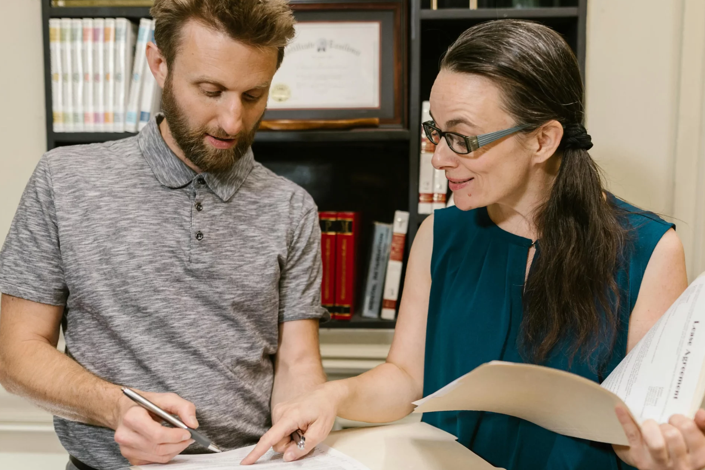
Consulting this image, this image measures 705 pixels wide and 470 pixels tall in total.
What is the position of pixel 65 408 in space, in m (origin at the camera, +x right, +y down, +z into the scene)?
(-0.51, 0.31, 1.12)

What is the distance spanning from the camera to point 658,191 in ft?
5.98

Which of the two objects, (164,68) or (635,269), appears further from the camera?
(164,68)

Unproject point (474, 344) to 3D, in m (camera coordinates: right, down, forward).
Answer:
(0.22, 0.20, 1.12)

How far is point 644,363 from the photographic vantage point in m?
0.85

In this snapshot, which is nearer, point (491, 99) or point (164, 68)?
point (491, 99)

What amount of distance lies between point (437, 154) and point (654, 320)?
0.46m

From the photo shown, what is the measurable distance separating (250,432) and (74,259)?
473 mm

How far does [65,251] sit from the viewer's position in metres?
1.18

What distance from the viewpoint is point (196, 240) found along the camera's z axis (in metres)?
1.23

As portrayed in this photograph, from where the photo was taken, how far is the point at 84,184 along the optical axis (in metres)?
1.23

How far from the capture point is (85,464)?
124 centimetres

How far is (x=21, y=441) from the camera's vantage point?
1.97 meters

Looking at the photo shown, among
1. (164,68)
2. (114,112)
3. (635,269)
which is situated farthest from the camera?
(114,112)

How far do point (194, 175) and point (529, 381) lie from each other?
2.59 feet

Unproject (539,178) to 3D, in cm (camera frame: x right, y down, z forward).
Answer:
(35, -10, 118)

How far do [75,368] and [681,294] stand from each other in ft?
3.31

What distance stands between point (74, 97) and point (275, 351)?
0.97 metres

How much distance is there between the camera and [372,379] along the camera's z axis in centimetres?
119

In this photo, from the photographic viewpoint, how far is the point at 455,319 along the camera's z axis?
1150 mm

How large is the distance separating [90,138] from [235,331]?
86cm

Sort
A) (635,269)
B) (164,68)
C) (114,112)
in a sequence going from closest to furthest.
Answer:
1. (635,269)
2. (164,68)
3. (114,112)
